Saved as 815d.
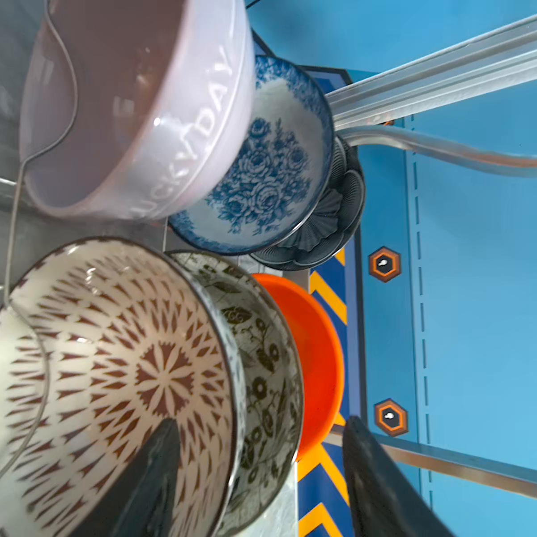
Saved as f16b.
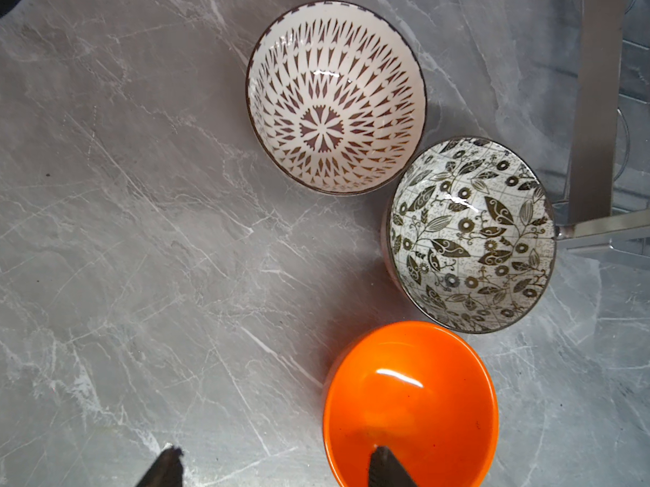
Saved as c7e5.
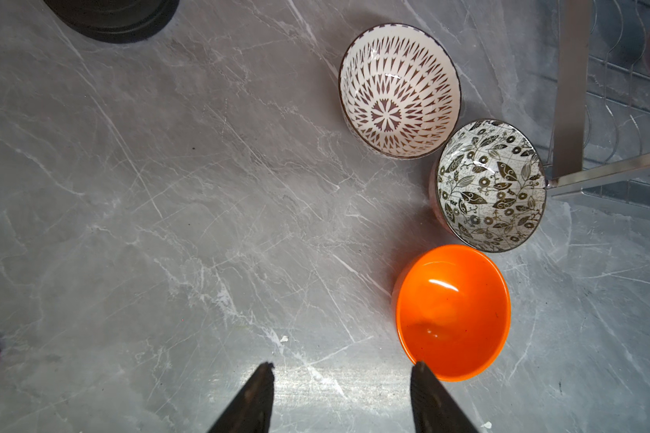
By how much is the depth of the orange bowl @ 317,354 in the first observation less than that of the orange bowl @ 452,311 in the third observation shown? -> 73 mm
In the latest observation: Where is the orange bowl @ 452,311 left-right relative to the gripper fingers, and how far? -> right by 111 mm
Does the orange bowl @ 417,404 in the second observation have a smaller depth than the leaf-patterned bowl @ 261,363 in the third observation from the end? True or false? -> false
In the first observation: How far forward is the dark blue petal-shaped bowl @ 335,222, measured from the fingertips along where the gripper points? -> 199 mm
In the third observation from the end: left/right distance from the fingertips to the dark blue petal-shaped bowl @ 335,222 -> right by 64 mm
